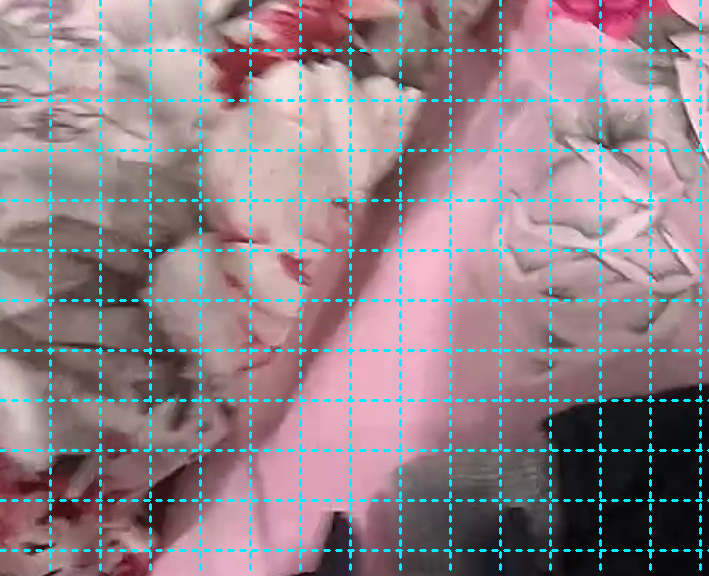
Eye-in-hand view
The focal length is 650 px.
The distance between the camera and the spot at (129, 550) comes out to 13.0 cm.
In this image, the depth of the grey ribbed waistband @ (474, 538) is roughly 11.9 cm.
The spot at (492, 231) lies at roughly 17.2 cm from the camera.
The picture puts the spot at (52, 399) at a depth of 10.3 cm.
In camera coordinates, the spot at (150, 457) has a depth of 12.2 cm.
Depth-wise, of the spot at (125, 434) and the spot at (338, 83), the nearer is the spot at (125, 434).
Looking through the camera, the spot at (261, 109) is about 12.9 cm away.
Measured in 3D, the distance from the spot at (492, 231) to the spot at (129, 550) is 12.2 cm.
